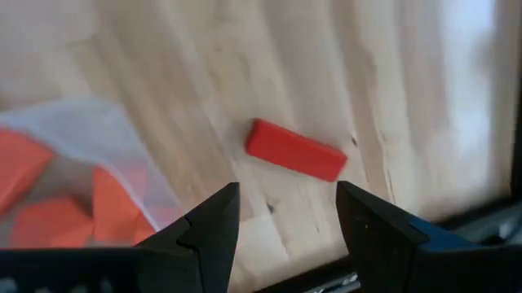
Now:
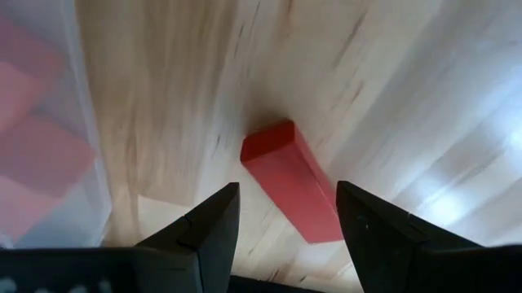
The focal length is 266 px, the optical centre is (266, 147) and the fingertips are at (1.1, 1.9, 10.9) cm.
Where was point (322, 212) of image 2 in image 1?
[322, 157]
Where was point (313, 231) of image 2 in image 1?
[325, 169]
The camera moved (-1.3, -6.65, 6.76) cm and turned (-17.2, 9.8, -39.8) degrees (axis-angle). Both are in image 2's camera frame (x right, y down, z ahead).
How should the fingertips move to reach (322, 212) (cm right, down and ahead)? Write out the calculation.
Same point in image 1: (322, 157)
Lens distortion: small
Corrected for the turn = (322, 157) rotated by (17.2, -9.8, 39.8) degrees = (287, 101)
Disparity in y = 101 - 212 = -111 px
Pixels from centre = 101 - 147 = -46 px
Depth = (focal length * move down - pixels from centre * move ahead) / disparity = (266 * (-6.65) - (-46) * 6.76) / (-111) = (-1768.9 - (-310.96)) / (-111) = -1457.94 / (-111) = 13.1 cm
Right of the camera = (x - centre x) * depth / focal length = (322 - 266) * 13.1 / 266 = 2.8 cm
Down from the camera = (y - centre y) * depth / focal length = (212 - 147) * 13.1 / 266 = 3.2 cm
Offset = (right, down, depth) - fingertips = (2.8, 3.2, 13.1) - (1.1, 1.9, 10.9) = (1.7, 1.3, 2.2) cm
Between the fingers? no
